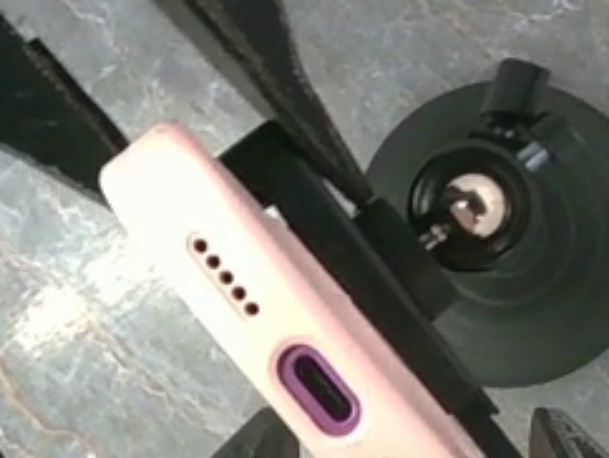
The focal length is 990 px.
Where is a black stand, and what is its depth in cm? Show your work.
Position in the image: (562, 288)
Edges: (462, 88), (595, 356)
Apparent span = sqrt((595 - 462)^2 + (356 - 88)^2) = 299 px
True span: about 11.1 cm
Distance from the camera = focal length * true span / apparent span = 990 * 11.1 / 299 = 36.8 cm
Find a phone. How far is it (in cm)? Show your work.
Position in the image: (270, 305)
Edges: (285, 420), (381, 338)
Apparent span = sqrt((381 - 285)^2 + (420 - 338)^2) = 126 px
True span: about 1.5 cm
Distance from the camera = focal length * true span / apparent span = 990 * 1.5 / 126 = 11.8 cm
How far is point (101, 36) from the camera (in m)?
0.388
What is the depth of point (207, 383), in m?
0.383
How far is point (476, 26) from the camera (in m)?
0.372
